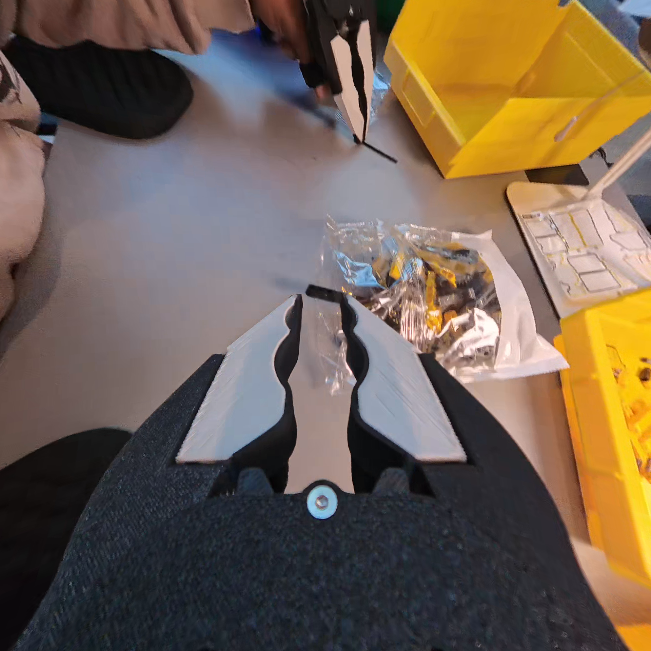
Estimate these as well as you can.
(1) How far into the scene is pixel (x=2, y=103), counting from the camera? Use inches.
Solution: 8.6
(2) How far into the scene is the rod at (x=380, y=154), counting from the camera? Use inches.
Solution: 14.0
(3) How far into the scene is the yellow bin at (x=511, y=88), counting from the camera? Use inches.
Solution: 18.6
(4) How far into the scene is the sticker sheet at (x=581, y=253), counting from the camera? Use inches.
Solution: 13.4
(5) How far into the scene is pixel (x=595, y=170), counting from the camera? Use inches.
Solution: 17.2
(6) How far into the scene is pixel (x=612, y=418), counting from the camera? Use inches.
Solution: 8.6
